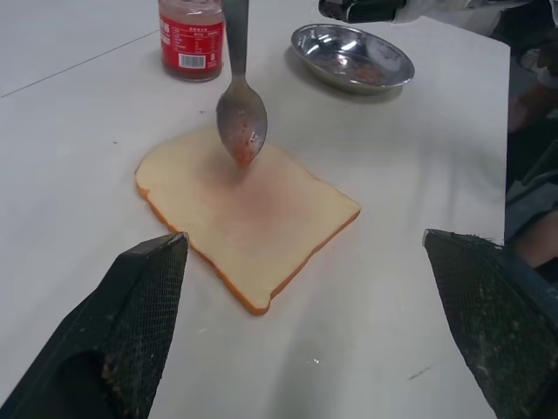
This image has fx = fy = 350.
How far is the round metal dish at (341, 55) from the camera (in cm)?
38.4
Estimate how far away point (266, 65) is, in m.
0.373
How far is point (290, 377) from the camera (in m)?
0.172
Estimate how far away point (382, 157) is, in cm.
30.3
